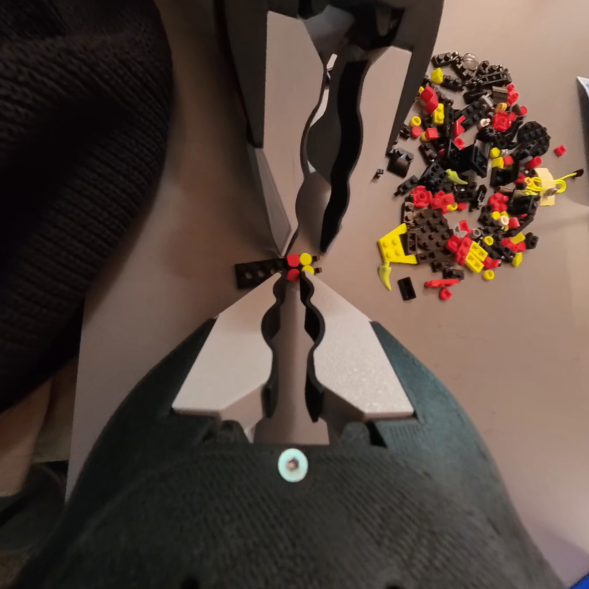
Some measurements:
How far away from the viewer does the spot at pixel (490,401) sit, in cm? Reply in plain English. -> The spot at pixel (490,401) is at a depth of 18.7 cm.
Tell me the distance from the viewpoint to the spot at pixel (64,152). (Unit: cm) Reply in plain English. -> The camera is separated from the spot at pixel (64,152) by 10.5 cm.
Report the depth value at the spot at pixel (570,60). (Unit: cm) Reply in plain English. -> The z-distance from the camera to the spot at pixel (570,60) is 24.1 cm.
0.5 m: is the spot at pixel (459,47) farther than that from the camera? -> No
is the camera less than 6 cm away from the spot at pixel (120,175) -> No
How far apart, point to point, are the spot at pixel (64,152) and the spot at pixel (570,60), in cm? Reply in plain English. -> Measured point to point, the spot at pixel (64,152) and the spot at pixel (570,60) are 42.5 cm apart.
